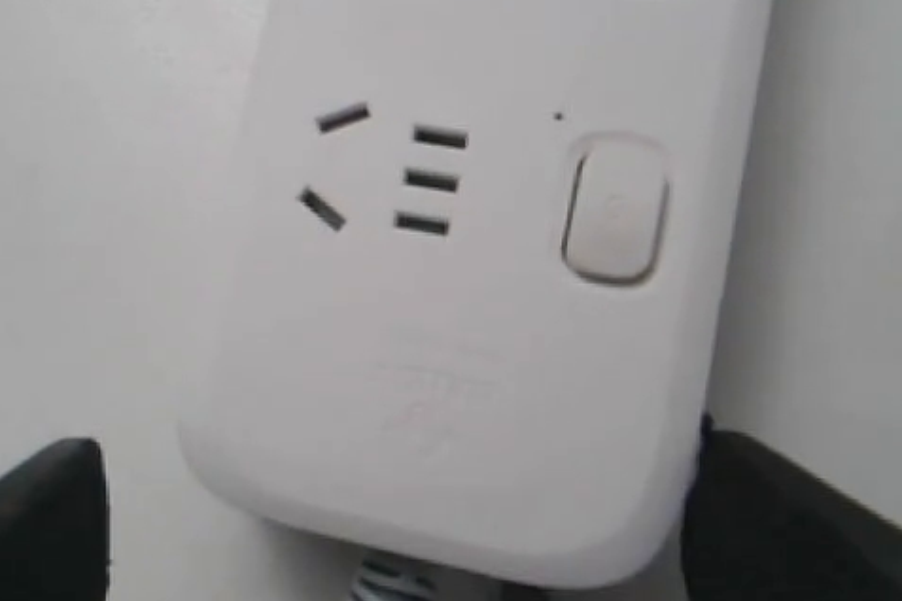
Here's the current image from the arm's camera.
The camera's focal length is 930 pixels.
need to line the fingers up with the power strip at (492, 148), which way, left or right?

right

In its own camera frame, must the tool tip rise or drop to point straight at the power strip at (492, 148)?

up

How far ahead of the fingertips, along the gripper's axis, is the power strip at (492, 148)? (Unit: centimeters) Digits only.

1.6

